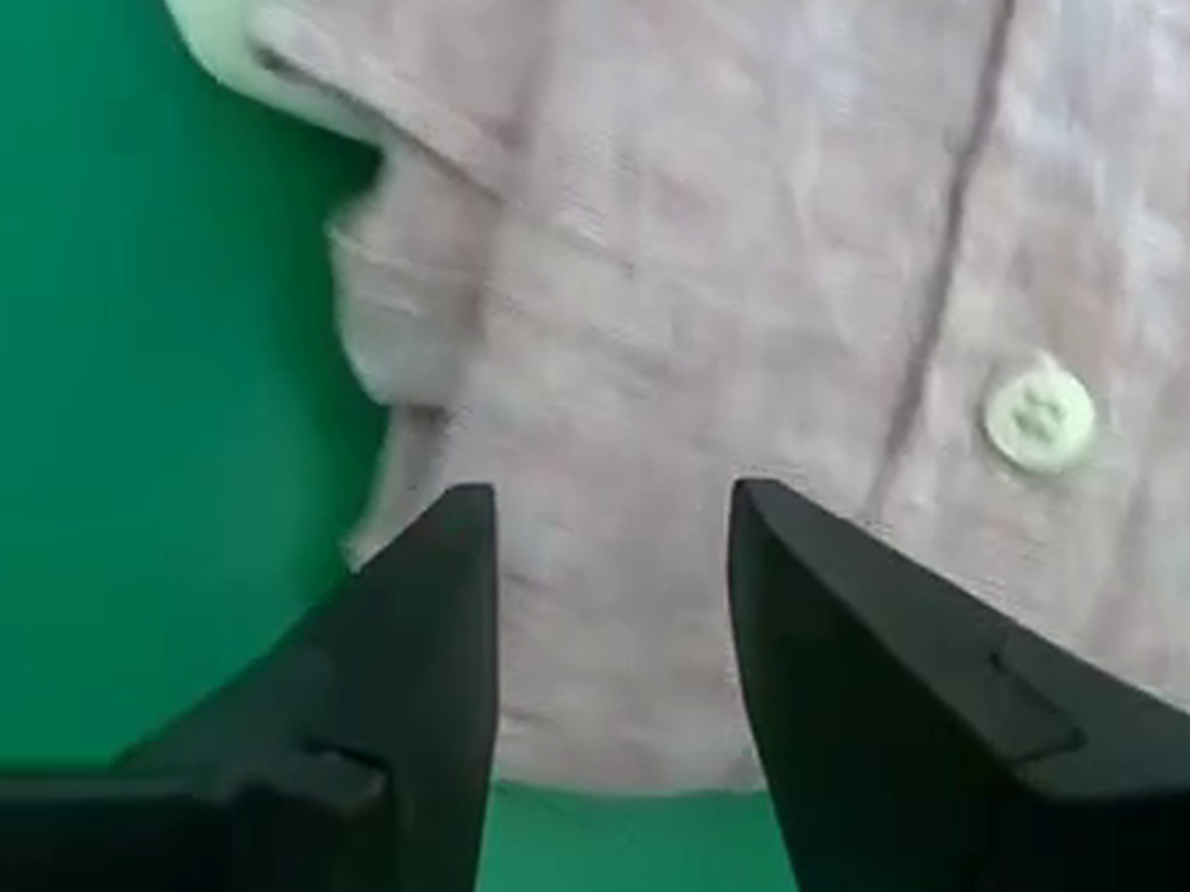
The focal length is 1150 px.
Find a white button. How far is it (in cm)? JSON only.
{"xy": [1041, 414], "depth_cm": 16.1}
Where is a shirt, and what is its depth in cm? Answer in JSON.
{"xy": [985, 85], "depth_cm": 17.1}
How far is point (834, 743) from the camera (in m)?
0.082
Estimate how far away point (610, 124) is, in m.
0.162
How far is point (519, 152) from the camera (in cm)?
16.1
